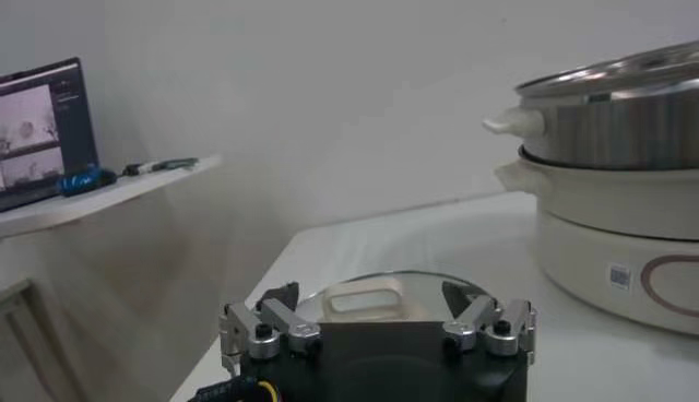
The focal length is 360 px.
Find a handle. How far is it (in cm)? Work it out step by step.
Location: (520, 121)
Edges: (491, 118), (544, 126)
Span in pixels = sqrt((544 - 491)^2 + (126 - 118)^2) = 54 px
Real span ≈ 5.6 cm
Distance from the camera = focal length * real span / span in pixels = 360 * 5.6 / 54 = 37.3 cm
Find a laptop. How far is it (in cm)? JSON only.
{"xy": [47, 140], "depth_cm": 73.4}
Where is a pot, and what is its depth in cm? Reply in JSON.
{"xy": [605, 116], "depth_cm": 27.5}
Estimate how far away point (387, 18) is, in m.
0.679
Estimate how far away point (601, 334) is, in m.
0.320
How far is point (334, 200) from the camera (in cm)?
80.0
